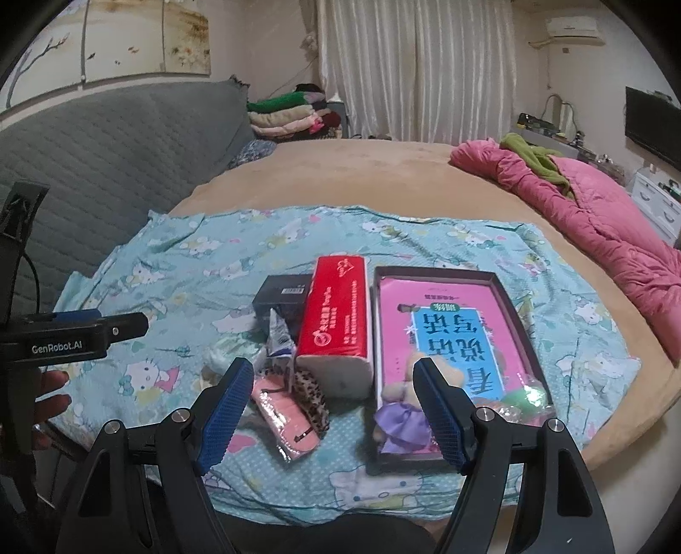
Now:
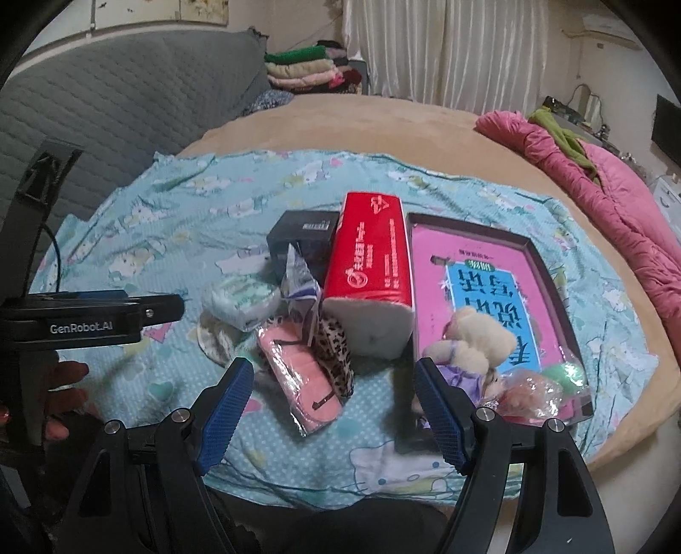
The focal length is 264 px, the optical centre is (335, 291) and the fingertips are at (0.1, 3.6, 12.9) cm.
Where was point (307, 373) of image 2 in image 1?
[289, 414]
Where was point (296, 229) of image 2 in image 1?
[277, 293]
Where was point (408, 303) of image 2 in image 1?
[363, 355]
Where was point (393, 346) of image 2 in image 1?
[360, 389]
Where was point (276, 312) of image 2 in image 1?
[264, 366]
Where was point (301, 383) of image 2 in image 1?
[284, 422]
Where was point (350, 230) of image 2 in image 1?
[319, 295]
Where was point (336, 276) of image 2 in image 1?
[306, 337]
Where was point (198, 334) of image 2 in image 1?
[200, 385]
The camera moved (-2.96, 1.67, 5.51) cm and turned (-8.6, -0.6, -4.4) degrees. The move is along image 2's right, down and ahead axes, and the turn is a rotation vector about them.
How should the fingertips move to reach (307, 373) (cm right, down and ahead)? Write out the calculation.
Same point in image 1: (289, 414)
Lens distortion: too large to triangulate
Estimated depth ≈ 20.8 cm
Right of the camera ≈ -2.3 cm
Down from the camera ≈ 6.7 cm
Offset = (right, down, depth) - fingertips = (-2.3, 6.7, 20.8) - (0.1, 3.6, 12.9) = (-2.4, 3.1, 7.9) cm
Is that point where the fingertips would close? no
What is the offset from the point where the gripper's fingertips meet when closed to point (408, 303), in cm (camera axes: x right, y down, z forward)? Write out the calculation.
Same point in image 1: (363, 355)
Lens distortion: small
Without the rotation = (363, 355) rotated by (8.6, 0.6, 4.4) degrees = (362, 316)
Parallax in x = 362 - 408 = -46 px
Pixels from centre = 362 - 335 = 27 px
Depth = (focal length × move right - pixels from centre × move ahead) / parallax = (264 × (-2.96) - 27 × 5.51) / (-46) = (-781.44 - 148.77) / (-46) = -930.21 / (-46) = 20.2 cm
Right of the camera = (x - centre x) × depth / focal length = (408 - 335) × 20.2 / 264 = 5.6 cm
Down from the camera = (y - centre y) × depth / focal length = (303 - 291) × 20.2 / 264 = 0.9 cm
Offset = (right, down, depth) - fingertips = (5.6, 0.9, 20.2) - (0.1, 3.6, 12.9) = (5.5, -2.7, 7.3) cm
Is that point where the fingertips would close? no
